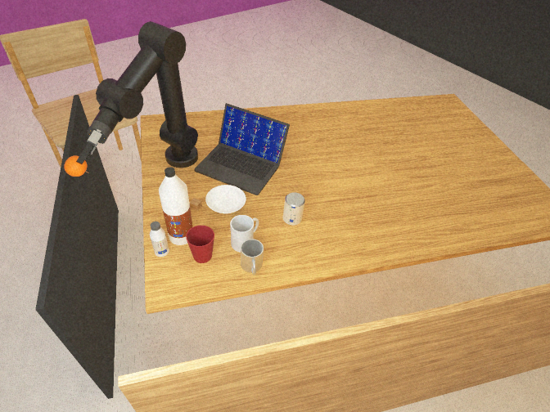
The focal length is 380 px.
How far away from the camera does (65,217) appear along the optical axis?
131.3 centimetres

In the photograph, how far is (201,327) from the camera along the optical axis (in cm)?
181.7

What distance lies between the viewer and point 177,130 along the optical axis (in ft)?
4.999

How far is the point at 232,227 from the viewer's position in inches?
50.46

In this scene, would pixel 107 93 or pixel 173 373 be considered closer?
pixel 173 373

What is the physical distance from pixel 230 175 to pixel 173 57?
50.4 cm

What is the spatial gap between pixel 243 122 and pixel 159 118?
47.3 cm

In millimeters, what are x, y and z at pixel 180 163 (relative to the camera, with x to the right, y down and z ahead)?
(-394, -179, 1609)

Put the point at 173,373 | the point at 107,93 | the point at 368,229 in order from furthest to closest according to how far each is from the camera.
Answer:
the point at 368,229
the point at 107,93
the point at 173,373

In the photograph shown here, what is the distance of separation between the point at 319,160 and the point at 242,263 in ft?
2.227

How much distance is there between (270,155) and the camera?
65.63 inches

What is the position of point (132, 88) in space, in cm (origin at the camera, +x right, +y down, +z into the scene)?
(-48.0, -39.5, 130.9)

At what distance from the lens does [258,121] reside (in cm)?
163.9

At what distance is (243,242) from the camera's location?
1269 mm

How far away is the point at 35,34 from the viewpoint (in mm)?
1961

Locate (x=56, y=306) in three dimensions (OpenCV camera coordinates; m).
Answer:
(-0.637, 0.292, 1.119)

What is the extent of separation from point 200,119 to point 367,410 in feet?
4.904

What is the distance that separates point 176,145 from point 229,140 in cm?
25.8

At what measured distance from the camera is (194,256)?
1282mm

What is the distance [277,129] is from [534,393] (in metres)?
1.667

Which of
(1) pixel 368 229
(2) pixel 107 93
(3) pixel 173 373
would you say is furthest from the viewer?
(1) pixel 368 229

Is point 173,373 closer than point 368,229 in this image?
Yes
